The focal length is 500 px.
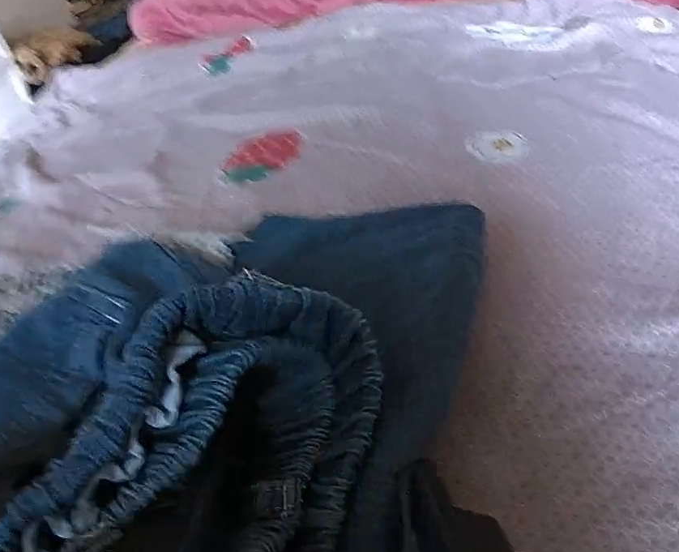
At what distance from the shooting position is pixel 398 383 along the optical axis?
0.13 m

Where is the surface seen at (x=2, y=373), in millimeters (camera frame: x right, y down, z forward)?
(-125, 32, 151)

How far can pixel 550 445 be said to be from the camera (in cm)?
14.2

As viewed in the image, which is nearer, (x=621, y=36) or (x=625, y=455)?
(x=625, y=455)

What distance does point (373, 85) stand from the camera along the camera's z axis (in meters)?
0.37

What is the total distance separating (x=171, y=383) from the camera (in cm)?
10.8

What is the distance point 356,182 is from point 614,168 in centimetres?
14.1

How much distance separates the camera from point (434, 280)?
6.52 inches

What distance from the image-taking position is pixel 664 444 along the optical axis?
0.13 metres

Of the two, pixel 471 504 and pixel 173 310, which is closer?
pixel 173 310

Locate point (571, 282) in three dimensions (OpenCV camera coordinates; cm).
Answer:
(9.3, 0.0, 18.6)

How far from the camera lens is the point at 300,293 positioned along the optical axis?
0.12 metres

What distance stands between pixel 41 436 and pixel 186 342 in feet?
0.21

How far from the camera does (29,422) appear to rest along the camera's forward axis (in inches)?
5.18

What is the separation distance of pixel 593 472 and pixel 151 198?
0.30 metres

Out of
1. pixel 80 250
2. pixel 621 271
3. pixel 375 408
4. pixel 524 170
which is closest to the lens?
pixel 375 408

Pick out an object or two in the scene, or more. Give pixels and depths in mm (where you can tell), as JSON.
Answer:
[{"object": "pants", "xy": [369, 302]}, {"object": "rolled waistband", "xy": [256, 416], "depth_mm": 112}, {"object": "bed", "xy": [645, 318], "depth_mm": 164}]

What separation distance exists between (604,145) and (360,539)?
0.793ft
